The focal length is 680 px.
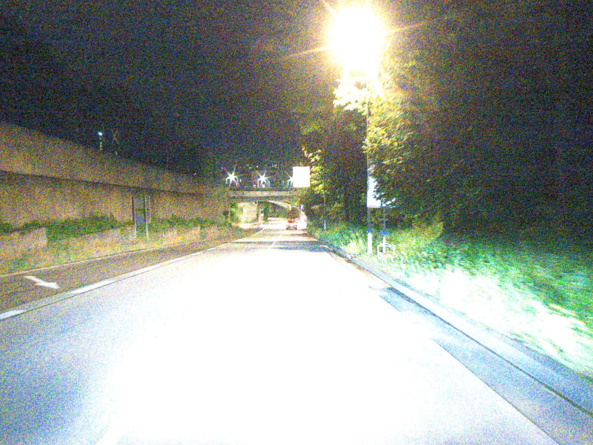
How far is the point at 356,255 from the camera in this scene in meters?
28.6

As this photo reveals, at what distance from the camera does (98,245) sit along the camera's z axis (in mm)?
31630

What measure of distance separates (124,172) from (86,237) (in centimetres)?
1714

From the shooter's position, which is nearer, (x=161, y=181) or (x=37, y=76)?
(x=37, y=76)

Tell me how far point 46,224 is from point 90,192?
9.03 meters

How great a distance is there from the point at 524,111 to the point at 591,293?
659 centimetres

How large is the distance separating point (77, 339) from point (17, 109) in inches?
1919

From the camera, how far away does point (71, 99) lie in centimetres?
6190

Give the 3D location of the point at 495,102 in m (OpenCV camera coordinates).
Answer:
(4.36, -2.52, 14.86)

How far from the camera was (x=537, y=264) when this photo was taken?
11.5 meters

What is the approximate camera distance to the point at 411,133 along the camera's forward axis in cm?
1844

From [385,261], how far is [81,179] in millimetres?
22570

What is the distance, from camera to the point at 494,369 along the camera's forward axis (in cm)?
722

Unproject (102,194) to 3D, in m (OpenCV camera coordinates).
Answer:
(-12.03, -1.67, 42.37)

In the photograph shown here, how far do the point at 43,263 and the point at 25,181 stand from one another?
300 inches

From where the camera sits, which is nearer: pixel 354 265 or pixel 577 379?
pixel 577 379

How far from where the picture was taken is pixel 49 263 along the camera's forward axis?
24.0m

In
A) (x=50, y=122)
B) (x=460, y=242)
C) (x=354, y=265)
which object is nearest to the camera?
(x=460, y=242)

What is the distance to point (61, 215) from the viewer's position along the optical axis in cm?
3452

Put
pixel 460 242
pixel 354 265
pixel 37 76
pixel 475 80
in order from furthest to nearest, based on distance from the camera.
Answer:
1. pixel 37 76
2. pixel 354 265
3. pixel 460 242
4. pixel 475 80

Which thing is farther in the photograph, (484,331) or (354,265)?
(354,265)

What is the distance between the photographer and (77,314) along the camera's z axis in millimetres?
11521

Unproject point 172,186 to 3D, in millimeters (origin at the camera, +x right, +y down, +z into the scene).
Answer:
(-12546, -3489, 69249)
